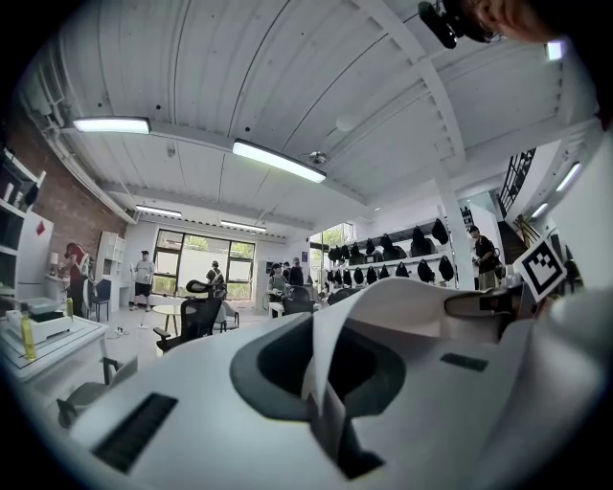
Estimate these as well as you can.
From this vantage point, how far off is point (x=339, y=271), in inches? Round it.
98in

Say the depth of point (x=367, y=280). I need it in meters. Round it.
1.96m

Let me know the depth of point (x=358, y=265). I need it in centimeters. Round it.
219cm

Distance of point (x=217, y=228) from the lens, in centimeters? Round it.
399cm

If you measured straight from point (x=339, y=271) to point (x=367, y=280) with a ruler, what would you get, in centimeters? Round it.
61cm

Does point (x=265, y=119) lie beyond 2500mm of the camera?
Nope

